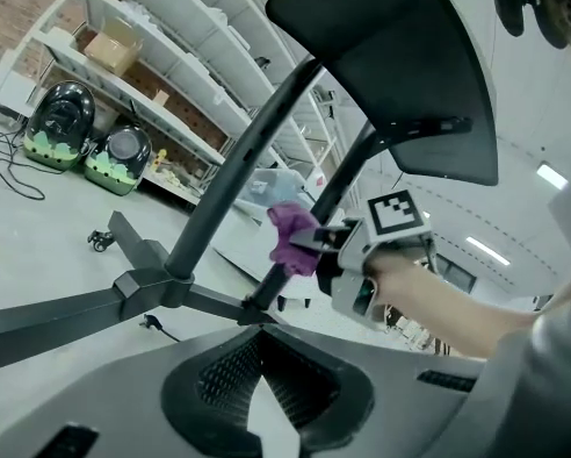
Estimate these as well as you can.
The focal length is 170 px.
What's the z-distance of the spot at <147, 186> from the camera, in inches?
approx. 57.0 inches

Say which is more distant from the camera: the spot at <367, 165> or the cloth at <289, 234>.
the spot at <367, 165>

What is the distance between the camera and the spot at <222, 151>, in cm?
approx. 198.5 centimeters

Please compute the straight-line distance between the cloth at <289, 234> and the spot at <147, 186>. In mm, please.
approx. 1880 millimeters

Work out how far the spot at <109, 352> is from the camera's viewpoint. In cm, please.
approx. 14.7 centimeters

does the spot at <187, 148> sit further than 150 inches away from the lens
nope

